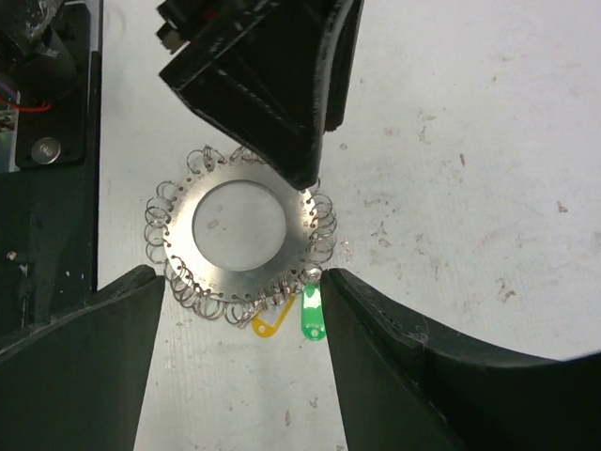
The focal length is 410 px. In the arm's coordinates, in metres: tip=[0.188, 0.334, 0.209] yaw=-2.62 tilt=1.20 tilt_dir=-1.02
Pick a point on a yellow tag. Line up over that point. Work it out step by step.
Yellow tag: pixel (266, 329)
Going straight down, the gripper lands at: (262, 325)
Offset right in the image ≈ 0.003 m
Offset up in the image ≈ -0.003 m
Image right, in the arm's axes = (cos(yaw), sin(yaw)) = (cos(-2.62), sin(-2.62)) = (-0.867, -0.498)
Image up, in the arm's axes = (-sin(yaw), cos(yaw)) = (0.498, -0.867)
Move = offset right × image right + offset up × image up = 0.003 × (-0.867, -0.498) + (-0.003) × (0.498, -0.867) = (-0.004, 0.001) m
New position = tip + move = (0.188, 0.334) + (-0.004, 0.001) = (0.184, 0.335) m
Distance to move = √((-0.004)² + 0.001²) = 0.004 m
Lined up before the move (within 0.02 m)? 0.004 < 0.02, so yes
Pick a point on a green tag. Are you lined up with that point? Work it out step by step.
Green tag: pixel (313, 324)
Going straight down, the gripper lands at: (262, 325)
Offset right in the image ≈ 0.042 m
Offset up in the image ≈ 0.001 m
Image right, in the arm's axes = (cos(yaw), sin(yaw)) = (cos(-2.62), sin(-2.62)) = (-0.867, -0.498)
Image up, in the arm's axes = (-sin(yaw), cos(yaw)) = (0.498, -0.867)
Move = offset right × image right + offset up × image up = 0.042 × (-0.867, -0.498) + 0.001 × (0.498, -0.867) = (-0.036, -0.022) m
New position = tip + move = (0.188, 0.334) + (-0.036, -0.022) = (0.152, 0.312) m
Distance to move = √((-0.036)² + (-0.022)²) = 0.042 m
Lined up (within 0.02 m)? 0.042 ≥ 0.02, so no
